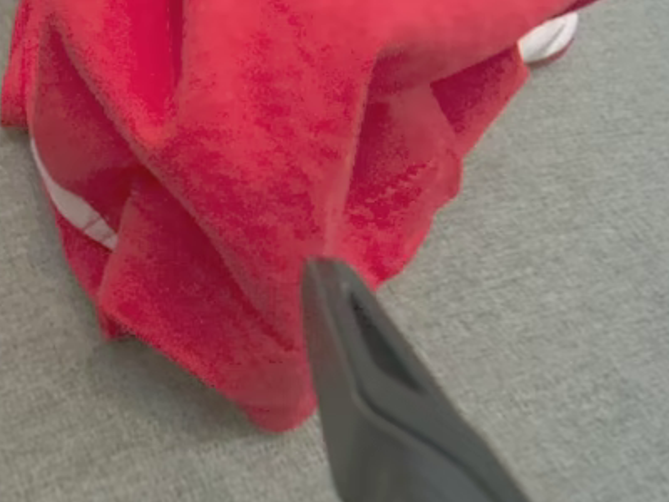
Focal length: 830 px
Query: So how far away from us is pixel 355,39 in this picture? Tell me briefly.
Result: The camera sees pixel 355,39 at a depth of 4.8 in.
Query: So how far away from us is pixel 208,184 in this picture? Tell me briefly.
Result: The camera sees pixel 208,184 at a depth of 4.7 in.
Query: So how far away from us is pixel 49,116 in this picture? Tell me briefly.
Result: The camera sees pixel 49,116 at a depth of 5.3 in.
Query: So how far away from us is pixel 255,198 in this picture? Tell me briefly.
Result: The camera sees pixel 255,198 at a depth of 4.7 in.
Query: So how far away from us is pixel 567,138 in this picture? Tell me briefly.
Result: The camera sees pixel 567,138 at a depth of 10.4 in.
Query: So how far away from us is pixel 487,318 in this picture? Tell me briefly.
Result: The camera sees pixel 487,318 at a depth of 8.1 in.
